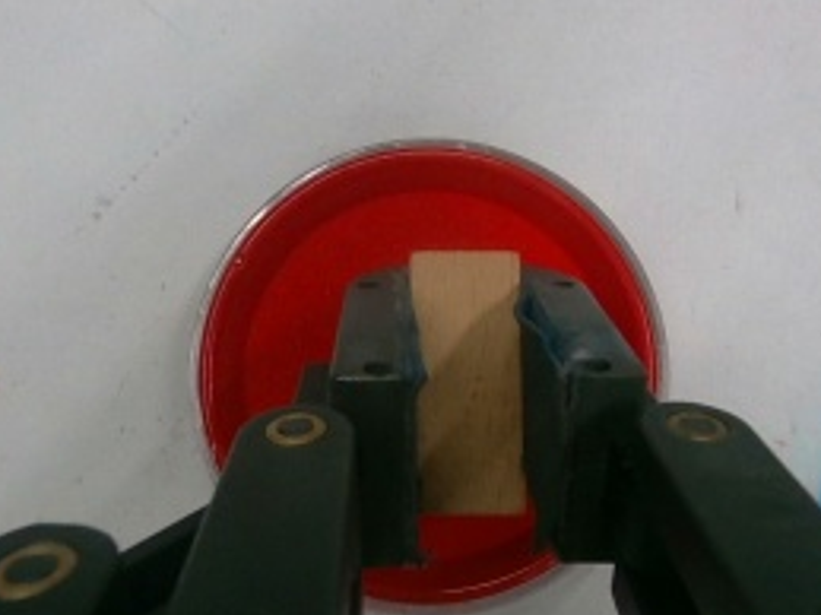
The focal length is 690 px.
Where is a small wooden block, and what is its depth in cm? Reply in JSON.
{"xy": [464, 283], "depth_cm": 9.0}
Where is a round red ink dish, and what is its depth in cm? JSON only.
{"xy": [404, 198], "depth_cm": 11.9}
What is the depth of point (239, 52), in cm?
13.2
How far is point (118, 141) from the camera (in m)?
0.132
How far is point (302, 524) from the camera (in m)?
0.061
